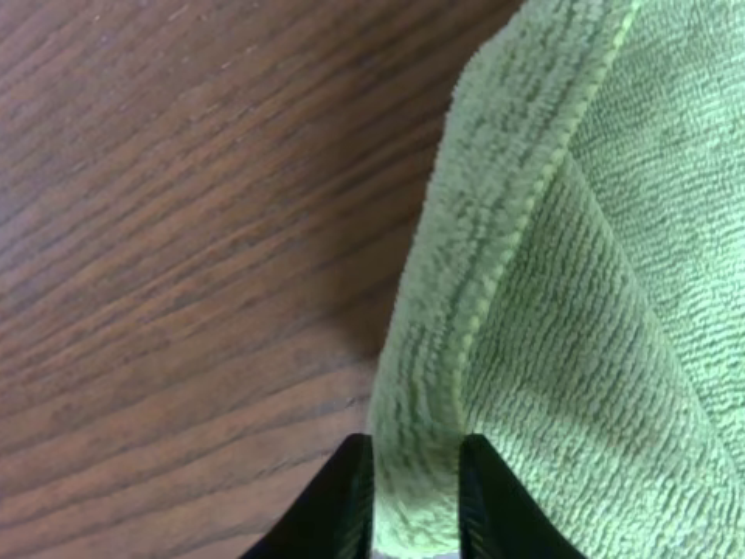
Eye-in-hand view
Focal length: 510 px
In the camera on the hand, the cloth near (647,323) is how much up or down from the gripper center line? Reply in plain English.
Shift 1.6 centimeters up to line up.
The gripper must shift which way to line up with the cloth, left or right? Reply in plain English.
Right, judging by the image.
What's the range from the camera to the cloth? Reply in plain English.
It's about 10.9 centimeters away.
